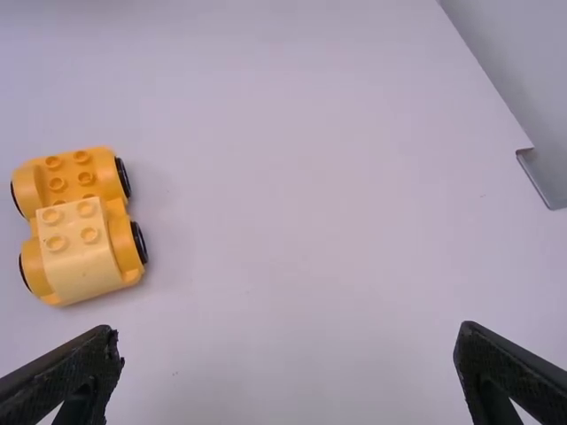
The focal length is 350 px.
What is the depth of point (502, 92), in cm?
38.4
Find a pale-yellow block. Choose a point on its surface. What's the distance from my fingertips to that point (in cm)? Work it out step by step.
Where the fingertips would meet: pixel (287, 343), depth ≈ 9.5 cm
Pale-yellow block: pixel (80, 263), depth ≈ 17.7 cm
Forward = object depth - fingertip depth = 17.7 - 9.5 = 8.2 cm
Right of the fingertips ≈ -10.6 cm
Down from the fingertips ≈ -1.1 cm
Distance = sqrt(forward^2 + right^2 + down^2) = sqrt(8.2^2 + (-10.6)^2 + (-1.1)^2) = 13.4 cm
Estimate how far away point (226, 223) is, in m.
0.24
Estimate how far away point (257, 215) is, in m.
0.25
